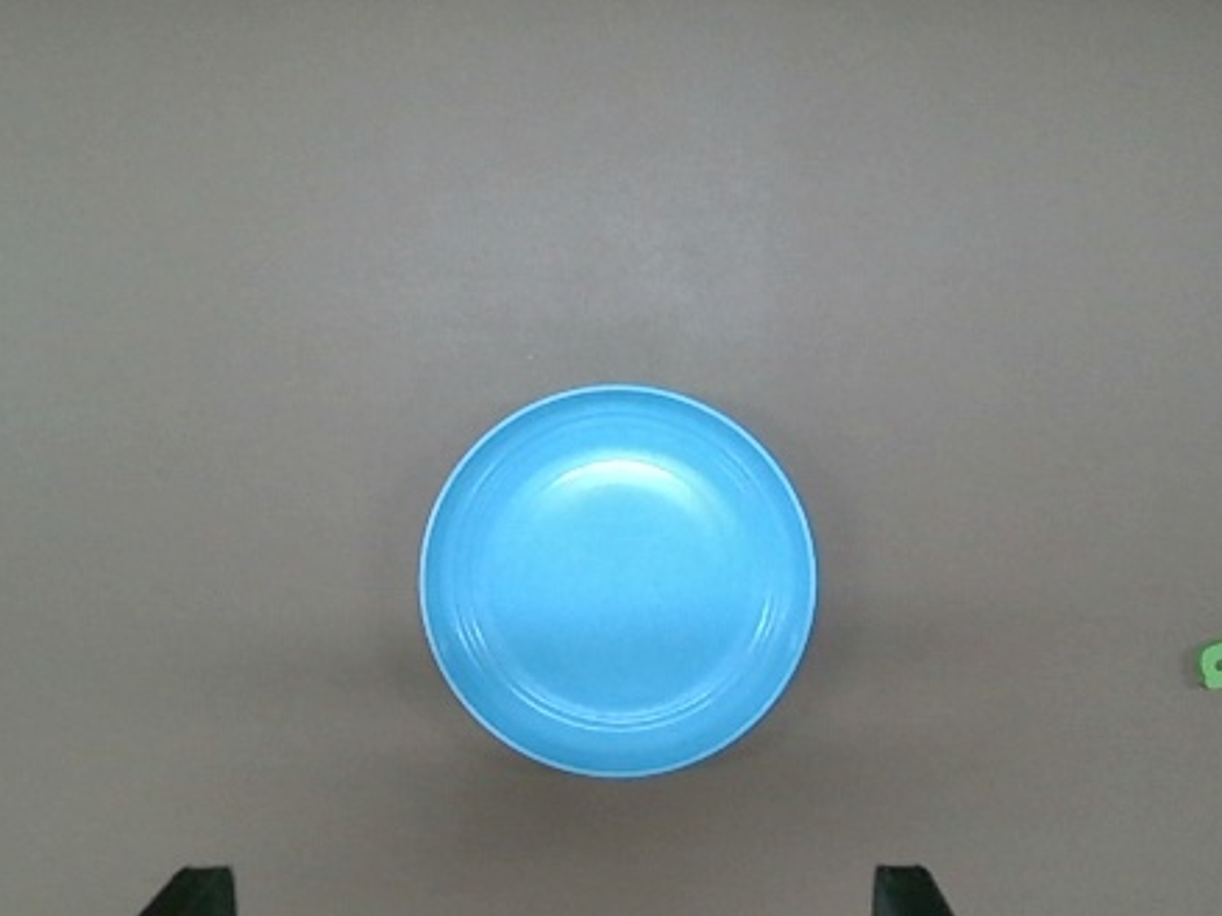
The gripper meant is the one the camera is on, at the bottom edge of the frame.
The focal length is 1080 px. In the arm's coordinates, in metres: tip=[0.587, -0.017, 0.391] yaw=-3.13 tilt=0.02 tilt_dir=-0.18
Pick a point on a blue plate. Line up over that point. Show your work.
Blue plate: pixel (613, 555)
Spot straight below the gripper: (620, 539)
Gap right in the image ≈ -0.003 m
Gap up in the image ≈ -0.008 m
Image right, in the arm's axes = (cos(yaw), sin(yaw)) = (cos(-3.13), sin(-3.13)) = (-1.000, -0.012)
Image up, in the arm's axes = (-sin(yaw), cos(yaw)) = (0.012, -1.000)
Move = gap right · image right + gap up · image up = -0.003 · (-1.000, -0.012) + (-0.008) · (0.012, -1.000) = (0.003, 0.008) m
Goal = tip + move = (0.587, -0.017) + (0.003, 0.008) = (0.590, -0.009) m
Length of the move = √(0.003² + 0.008²) = 0.009 m
Lined up before the move (within 0.02 m)? 0.009 < 0.02, so yes
